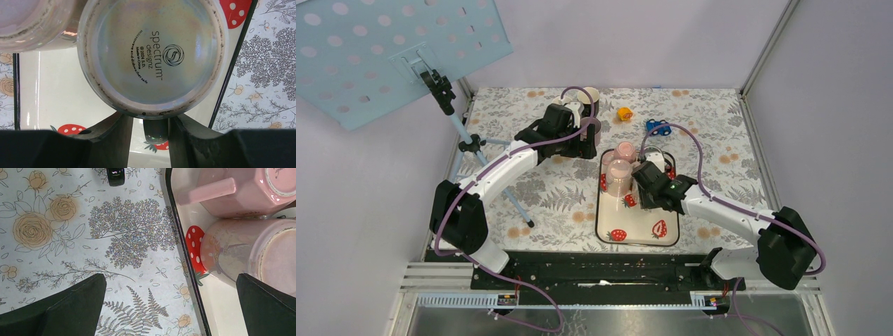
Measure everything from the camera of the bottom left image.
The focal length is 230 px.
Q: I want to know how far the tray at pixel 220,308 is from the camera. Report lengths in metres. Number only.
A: 0.317
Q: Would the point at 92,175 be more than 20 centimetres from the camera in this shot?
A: yes
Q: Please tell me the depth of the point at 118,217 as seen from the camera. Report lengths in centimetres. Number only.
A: 28.2
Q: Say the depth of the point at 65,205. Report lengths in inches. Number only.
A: 10.7
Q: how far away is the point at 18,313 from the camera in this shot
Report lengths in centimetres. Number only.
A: 8.8
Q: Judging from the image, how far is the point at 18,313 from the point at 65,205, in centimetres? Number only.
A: 20.3
